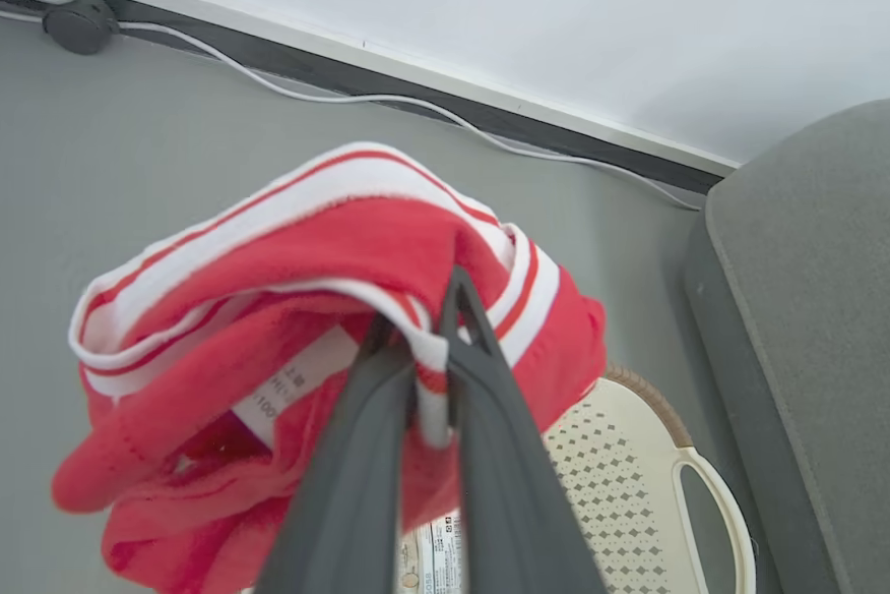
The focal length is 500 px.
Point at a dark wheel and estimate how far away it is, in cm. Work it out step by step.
Pixel: (79, 21)
Edges: (60, 46), (102, 0)
Span in the image = √((102 - 60)² + (46 - 0)²) = 62 px
Actual span ≈ 5.5 cm
Depth = focal length · actual span / span in the image = 500 · 5.5 / 62 = 44.4 cm
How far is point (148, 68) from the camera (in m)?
0.453
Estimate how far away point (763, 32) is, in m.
0.491
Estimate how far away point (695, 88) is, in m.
0.556
